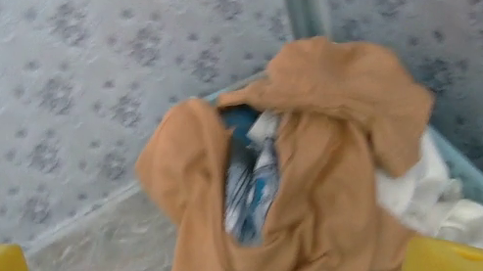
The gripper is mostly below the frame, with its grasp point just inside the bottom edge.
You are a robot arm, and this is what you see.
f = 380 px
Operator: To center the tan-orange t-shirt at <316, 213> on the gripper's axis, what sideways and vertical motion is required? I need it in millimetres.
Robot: Go 68 mm to the right and 93 mm down.
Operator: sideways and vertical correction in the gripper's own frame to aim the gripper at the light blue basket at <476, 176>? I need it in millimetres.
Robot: To center the light blue basket at <476, 176> on the tool axis, the gripper moves 200 mm to the right and 92 mm down.
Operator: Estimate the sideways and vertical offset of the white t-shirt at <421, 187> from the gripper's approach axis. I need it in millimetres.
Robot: In the gripper's own frame, pointing the fingers straight at the white t-shirt at <421, 187> calls for a shift of 152 mm to the right and 92 mm down.
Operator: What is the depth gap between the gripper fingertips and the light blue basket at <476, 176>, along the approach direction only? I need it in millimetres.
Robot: Around 169 mm to go.
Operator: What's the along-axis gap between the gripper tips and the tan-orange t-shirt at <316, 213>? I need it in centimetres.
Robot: Estimated 12.8 cm.
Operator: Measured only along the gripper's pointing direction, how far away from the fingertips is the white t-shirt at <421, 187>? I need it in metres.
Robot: Something like 0.156 m.
